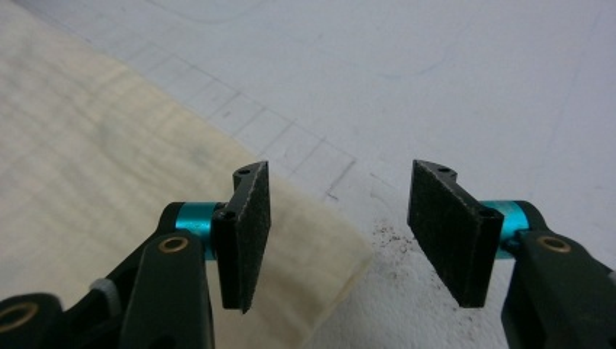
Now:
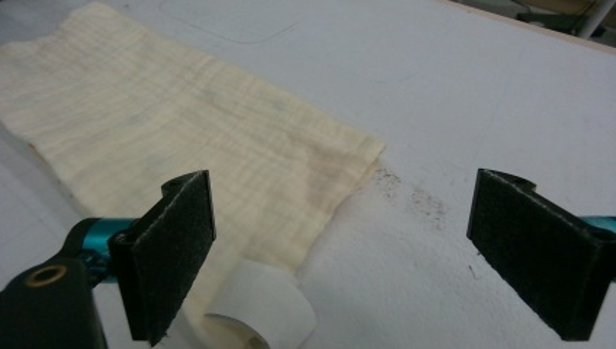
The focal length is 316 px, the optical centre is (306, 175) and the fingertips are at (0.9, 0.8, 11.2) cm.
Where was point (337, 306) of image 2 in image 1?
out of view
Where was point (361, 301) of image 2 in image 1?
out of view
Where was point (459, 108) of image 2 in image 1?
[506, 115]
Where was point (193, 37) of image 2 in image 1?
[141, 16]
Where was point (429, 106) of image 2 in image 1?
[461, 115]
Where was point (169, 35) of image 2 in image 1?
[107, 15]
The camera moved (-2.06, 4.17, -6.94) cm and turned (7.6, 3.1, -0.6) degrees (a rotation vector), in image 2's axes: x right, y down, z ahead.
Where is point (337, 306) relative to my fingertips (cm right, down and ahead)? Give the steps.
In image 1: out of view, so can't triangulate
Depth by eye ≈ 14.6 cm
Right of the camera = (x - centre x) · depth / focal length = (337 - 306) · 14.6 / 316 = 1.4 cm
Down from the camera = (y - centre y) · depth / focal length = (306 - 175) · 14.6 / 316 = 6.1 cm
Offset = (right, down, depth) - fingertips = (1.4, 6.1, 14.6) - (0.9, 0.8, 11.2) = (0.5, 5.3, 3.4) cm
Would closing now pinch that exact spot? no
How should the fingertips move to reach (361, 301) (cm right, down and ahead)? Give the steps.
In image 1: out of view, so can't triangulate
Depth by eye ≈ 14.7 cm
Right of the camera = (x - centre x) · depth / focal length = (361 - 306) · 14.7 / 316 = 2.6 cm
Down from the camera = (y - centre y) · depth / focal length = (301 - 175) · 14.7 / 316 = 5.9 cm
Offset = (right, down, depth) - fingertips = (2.6, 5.9, 14.7) - (0.9, 0.8, 11.2) = (1.7, 5.1, 3.5) cm
Would closing now pinch that exact spot? no
